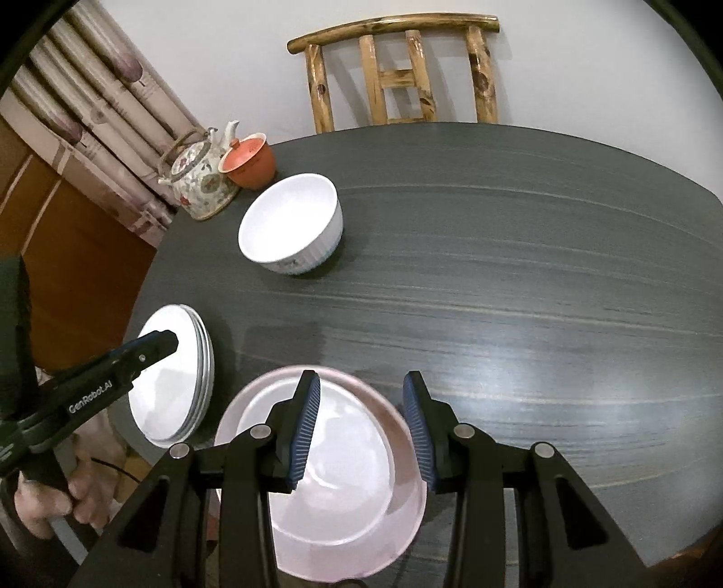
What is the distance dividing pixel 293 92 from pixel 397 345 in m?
0.643

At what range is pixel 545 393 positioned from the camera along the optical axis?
0.186 metres

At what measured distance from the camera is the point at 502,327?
0.715 ft

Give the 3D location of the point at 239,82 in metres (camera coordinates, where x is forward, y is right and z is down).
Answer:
(0.483, -0.309, -0.572)

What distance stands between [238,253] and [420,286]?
24.6cm

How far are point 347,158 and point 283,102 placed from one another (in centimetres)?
39.9

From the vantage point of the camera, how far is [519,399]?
192 mm

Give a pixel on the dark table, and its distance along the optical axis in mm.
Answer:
[520,281], 228 mm

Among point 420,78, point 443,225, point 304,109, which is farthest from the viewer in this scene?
point 304,109

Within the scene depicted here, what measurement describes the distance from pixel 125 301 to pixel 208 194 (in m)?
0.743

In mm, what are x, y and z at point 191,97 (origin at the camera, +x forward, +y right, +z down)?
(532, -503, -623)

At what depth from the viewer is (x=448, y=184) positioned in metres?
0.292

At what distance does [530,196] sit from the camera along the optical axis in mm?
257

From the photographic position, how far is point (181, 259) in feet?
1.286

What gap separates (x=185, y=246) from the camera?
15.82 inches

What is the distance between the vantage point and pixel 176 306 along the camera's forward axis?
0.923 feet

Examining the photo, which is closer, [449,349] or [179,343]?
[449,349]

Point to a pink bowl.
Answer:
(405, 504)

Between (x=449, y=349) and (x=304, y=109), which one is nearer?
(x=449, y=349)
